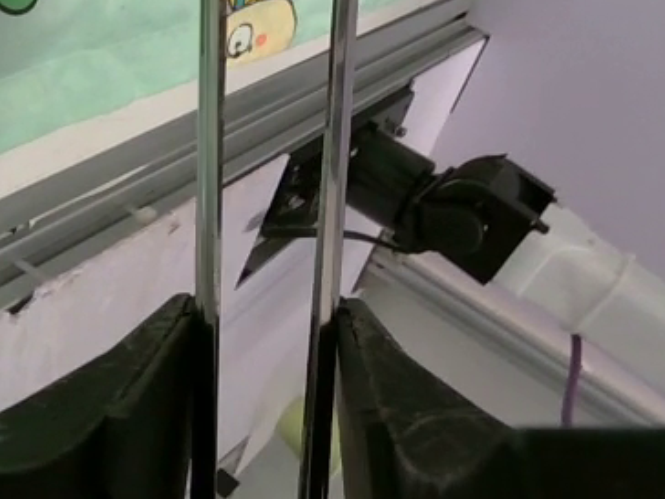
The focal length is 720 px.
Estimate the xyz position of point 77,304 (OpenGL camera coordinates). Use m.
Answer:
(-0.118, -0.025, -0.325)

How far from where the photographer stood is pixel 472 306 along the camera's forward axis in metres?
0.905

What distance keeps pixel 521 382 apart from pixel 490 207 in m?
0.495

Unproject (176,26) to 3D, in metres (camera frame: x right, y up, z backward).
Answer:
(-0.061, 0.087, -0.274)

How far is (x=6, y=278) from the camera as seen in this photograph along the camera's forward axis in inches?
10.92

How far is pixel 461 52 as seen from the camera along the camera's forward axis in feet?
2.324

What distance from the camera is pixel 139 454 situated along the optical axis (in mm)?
84

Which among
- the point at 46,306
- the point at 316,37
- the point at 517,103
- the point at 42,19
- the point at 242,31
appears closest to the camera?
the point at 42,19

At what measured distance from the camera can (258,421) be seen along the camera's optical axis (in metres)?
0.908

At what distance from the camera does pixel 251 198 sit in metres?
0.438

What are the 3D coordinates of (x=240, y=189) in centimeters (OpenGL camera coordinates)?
(-5.4, 3.5, -41.6)

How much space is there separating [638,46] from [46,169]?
620 millimetres

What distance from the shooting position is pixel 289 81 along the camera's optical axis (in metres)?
0.418

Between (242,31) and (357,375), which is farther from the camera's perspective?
(242,31)

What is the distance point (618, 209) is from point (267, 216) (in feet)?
1.514

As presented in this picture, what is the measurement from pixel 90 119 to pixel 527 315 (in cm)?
70.3

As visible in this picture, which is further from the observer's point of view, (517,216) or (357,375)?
(517,216)

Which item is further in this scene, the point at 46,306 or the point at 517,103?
the point at 517,103

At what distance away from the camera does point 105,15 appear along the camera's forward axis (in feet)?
0.770

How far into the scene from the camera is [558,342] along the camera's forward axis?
2.869ft

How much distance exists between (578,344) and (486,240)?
3.78 inches

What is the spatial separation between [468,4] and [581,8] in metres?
0.109

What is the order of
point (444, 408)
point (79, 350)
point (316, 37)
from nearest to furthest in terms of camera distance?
point (444, 408), point (79, 350), point (316, 37)
